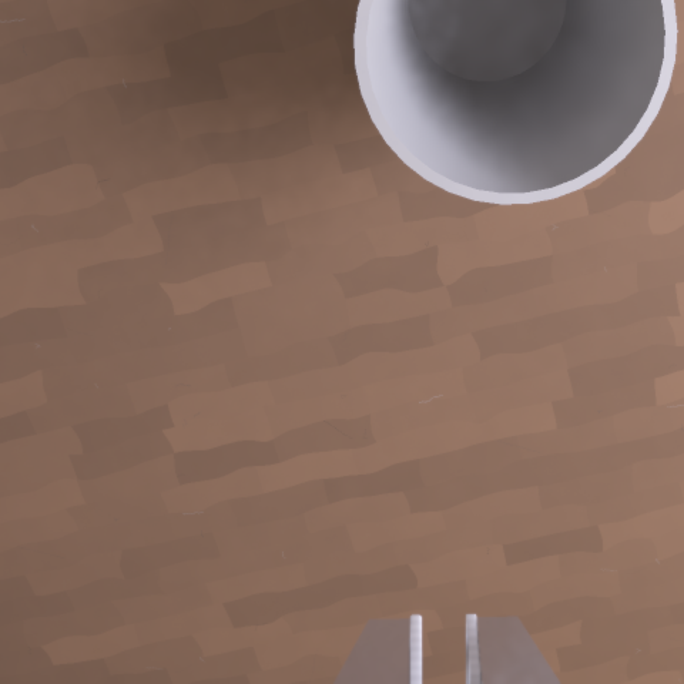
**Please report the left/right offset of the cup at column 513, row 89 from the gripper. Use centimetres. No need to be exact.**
right 3 cm

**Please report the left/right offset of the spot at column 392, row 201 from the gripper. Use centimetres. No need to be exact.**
left 1 cm

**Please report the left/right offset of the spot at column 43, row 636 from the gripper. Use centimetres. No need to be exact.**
left 15 cm

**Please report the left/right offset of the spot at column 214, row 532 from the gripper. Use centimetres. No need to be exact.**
left 8 cm

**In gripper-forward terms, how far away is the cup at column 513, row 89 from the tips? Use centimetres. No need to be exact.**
~26 cm

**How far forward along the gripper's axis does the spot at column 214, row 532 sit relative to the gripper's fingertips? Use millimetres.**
~275 mm

